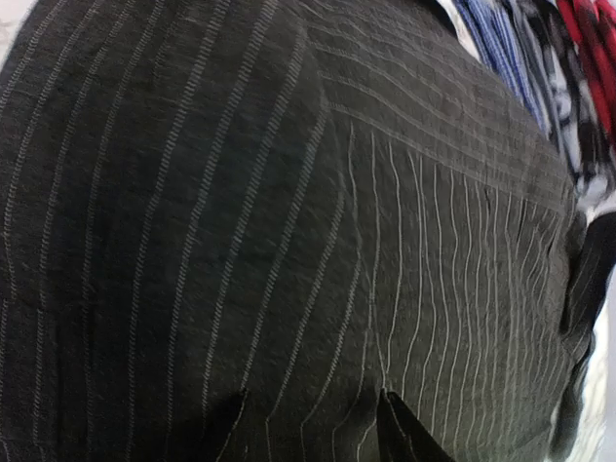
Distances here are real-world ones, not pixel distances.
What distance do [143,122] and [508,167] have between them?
187mm

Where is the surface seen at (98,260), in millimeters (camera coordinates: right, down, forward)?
(-51, 7, 69)

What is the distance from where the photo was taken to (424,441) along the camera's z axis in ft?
0.201

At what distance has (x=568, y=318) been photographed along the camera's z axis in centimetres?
21.3

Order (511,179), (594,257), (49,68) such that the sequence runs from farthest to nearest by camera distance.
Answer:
(594,257), (511,179), (49,68)

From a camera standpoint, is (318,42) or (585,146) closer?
(318,42)

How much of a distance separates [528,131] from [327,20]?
0.144m

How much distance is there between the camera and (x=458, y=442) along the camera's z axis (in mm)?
128

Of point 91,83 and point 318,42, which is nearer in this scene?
point 91,83

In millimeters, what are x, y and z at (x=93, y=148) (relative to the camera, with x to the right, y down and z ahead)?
(-55, -21, 70)

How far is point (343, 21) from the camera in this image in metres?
0.126

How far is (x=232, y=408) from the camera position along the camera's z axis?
79mm

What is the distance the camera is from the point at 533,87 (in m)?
0.213

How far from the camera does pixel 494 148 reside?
164mm

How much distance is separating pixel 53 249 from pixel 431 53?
0.598 feet

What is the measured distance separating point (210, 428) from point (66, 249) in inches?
2.23

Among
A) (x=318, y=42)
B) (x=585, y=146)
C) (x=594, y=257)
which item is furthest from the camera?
(x=594, y=257)

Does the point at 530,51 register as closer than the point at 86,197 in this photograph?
No

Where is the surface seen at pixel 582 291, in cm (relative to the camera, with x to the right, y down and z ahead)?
(24.2, 5.2, 21.7)

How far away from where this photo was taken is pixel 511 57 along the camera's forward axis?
0.209m

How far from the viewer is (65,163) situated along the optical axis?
0.066m

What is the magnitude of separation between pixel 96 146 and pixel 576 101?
31.1 centimetres

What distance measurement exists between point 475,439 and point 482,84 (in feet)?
0.653
